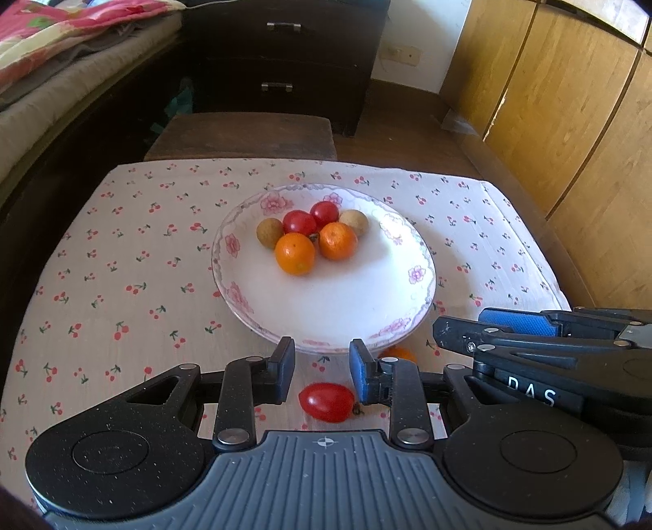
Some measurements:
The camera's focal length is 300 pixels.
Question: I'm wondering how far the surface at (x=161, y=156) is from the grape tomato at (x=326, y=401). Round it. Tell me briefly.
Answer: Looks like 38 cm.

Question: The floral plate at (x=416, y=272) — depth? Round it. Tell me briefly.
Answer: I'd say 26 cm.

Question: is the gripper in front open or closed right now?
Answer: the gripper is open, with a gap between its two jaws.

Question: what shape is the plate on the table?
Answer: the plate is round.

Question: Of the cherry-print cloth at (x=122, y=285) and the grape tomato at (x=326, y=401), which one is farther from the camera? Tell me briefly.
Answer: That would be the cherry-print cloth.

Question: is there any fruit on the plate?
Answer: yes, there is

Question: Estimate depth: the surface at (x=161, y=156). Round it. Tell me briefly.
Answer: 36 cm, roughly.

